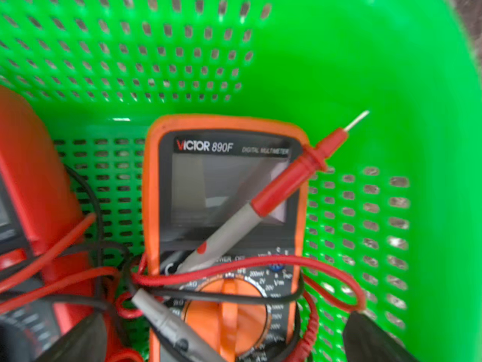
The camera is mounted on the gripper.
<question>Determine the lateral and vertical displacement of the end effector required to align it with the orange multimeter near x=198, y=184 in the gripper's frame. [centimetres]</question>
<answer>Left by 1.3cm / up by 3.6cm</answer>
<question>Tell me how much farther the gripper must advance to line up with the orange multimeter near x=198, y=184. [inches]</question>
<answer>1.6in</answer>
